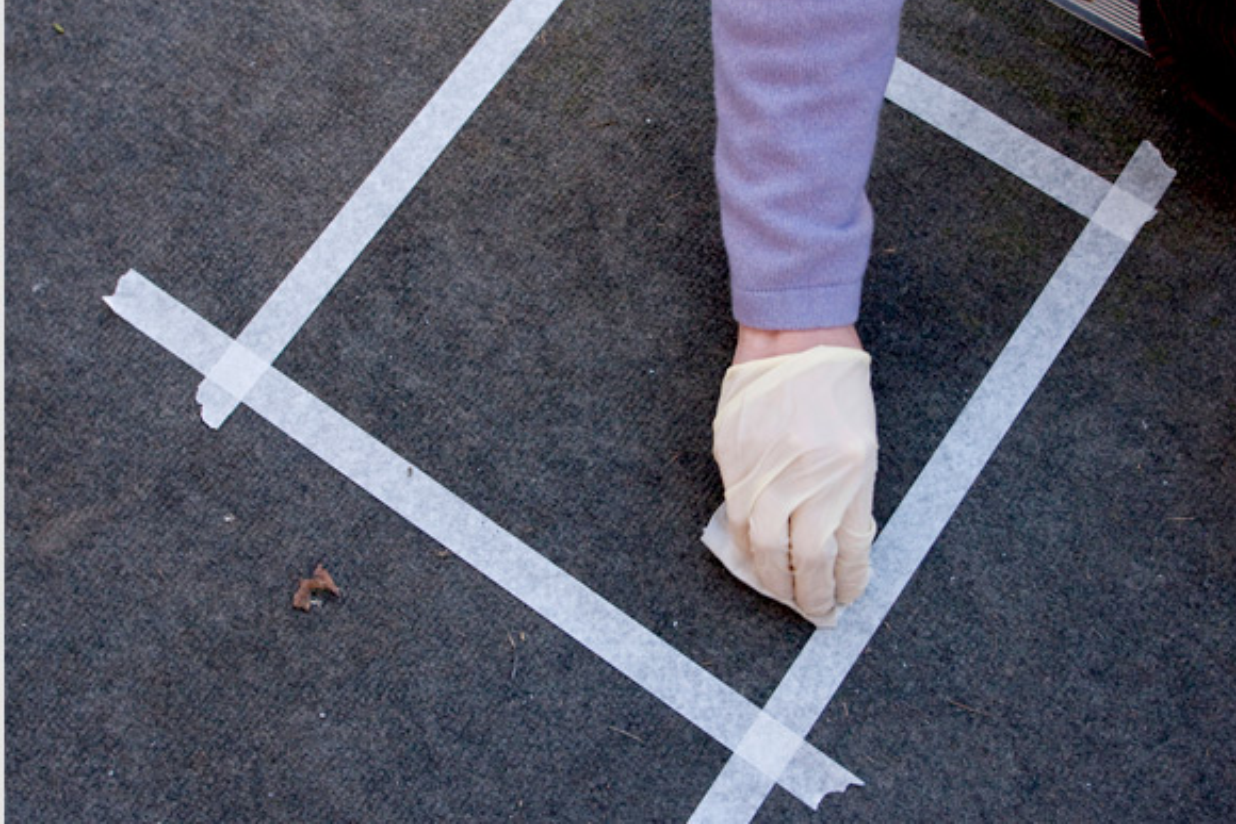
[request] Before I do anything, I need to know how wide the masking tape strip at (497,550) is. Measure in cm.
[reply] about 2.7 cm
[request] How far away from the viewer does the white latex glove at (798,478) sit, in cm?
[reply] about 87.7 cm
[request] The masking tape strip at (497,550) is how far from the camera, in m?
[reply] about 0.922 m
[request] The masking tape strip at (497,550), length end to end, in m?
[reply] about 0.506 m
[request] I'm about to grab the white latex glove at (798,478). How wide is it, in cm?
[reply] about 8.1 cm
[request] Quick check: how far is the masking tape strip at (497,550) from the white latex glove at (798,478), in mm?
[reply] about 180 mm
